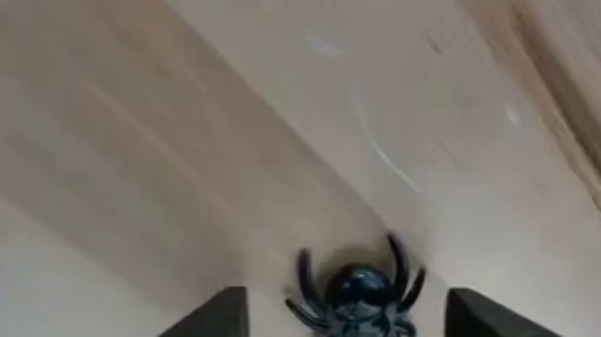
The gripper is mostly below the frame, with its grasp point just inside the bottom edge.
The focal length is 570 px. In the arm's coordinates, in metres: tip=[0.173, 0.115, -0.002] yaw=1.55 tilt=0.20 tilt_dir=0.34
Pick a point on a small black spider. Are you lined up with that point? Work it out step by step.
Small black spider: pixel (358, 322)
Where the gripper would land: (355, 299)
Gap right in the picture ≈ 0.000 m
Gap up in the picture ≈ -0.005 m
Picture right, in the arm's axes = (cos(yaw), sin(yaw)) = (cos(1.55), sin(1.55)) = (0.021, 1.000)
Picture up, in the arm's axes = (-sin(yaw), cos(yaw)) = (-1.000, 0.021)
Move = gap right * picture right + gap up * picture up = 0.000 * (0.021, 1.000) + (-0.005) * (-1.000, 0.021) = (0.005, 0.000) m
Goal = tip + move = (0.173, 0.115) + (0.005, 0.000) = (0.178, 0.115) m
Distance to move = sqrt(0.005^2 + 0.000^2) = 0.005 m
Lined up (within 0.02 m)? 0.005 < 0.02, so yes
